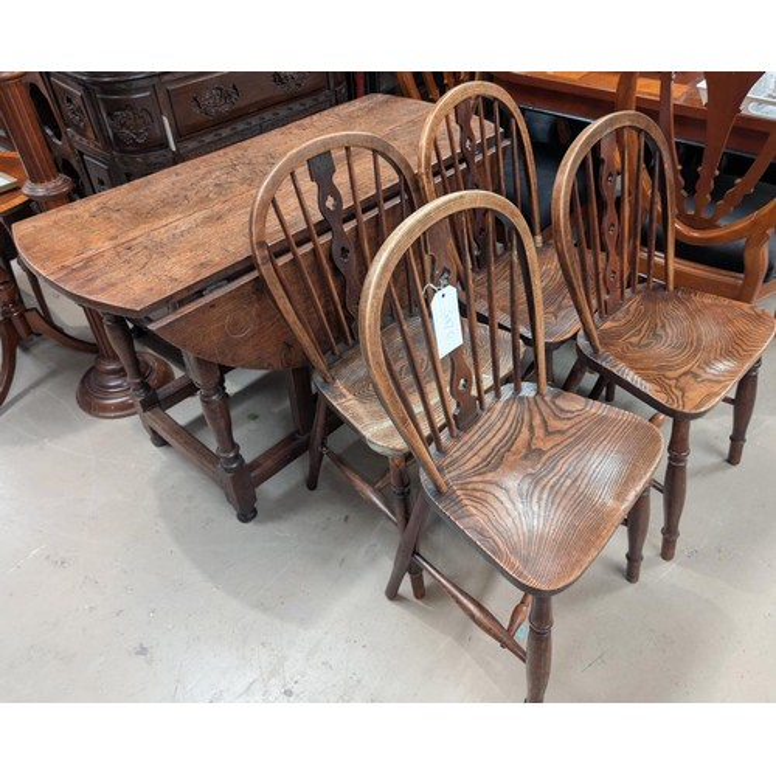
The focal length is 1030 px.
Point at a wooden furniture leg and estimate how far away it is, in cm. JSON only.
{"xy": [224, 436], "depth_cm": 224.2}
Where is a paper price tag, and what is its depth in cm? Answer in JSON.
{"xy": [446, 320], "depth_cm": 178.6}
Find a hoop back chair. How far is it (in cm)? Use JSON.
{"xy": [505, 433], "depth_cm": 194.8}
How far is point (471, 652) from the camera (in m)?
2.127
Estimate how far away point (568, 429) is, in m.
1.955
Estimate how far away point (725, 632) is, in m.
2.138
